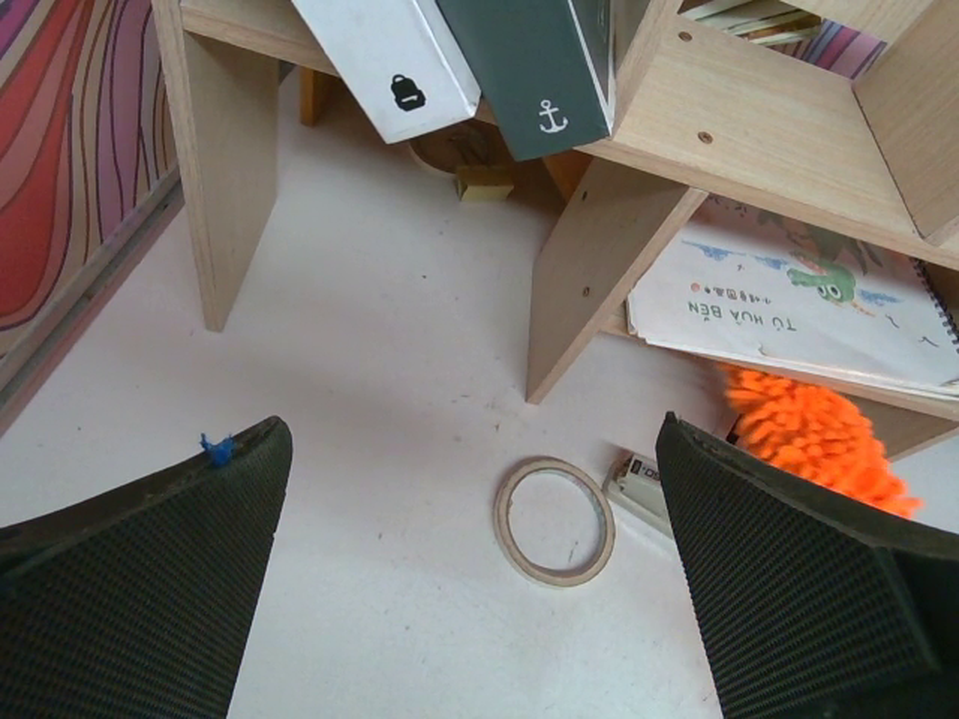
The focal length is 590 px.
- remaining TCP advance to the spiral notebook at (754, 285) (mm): 234
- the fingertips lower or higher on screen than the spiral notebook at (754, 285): lower
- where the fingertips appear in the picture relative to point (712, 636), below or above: above
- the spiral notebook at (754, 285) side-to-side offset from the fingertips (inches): right by 8
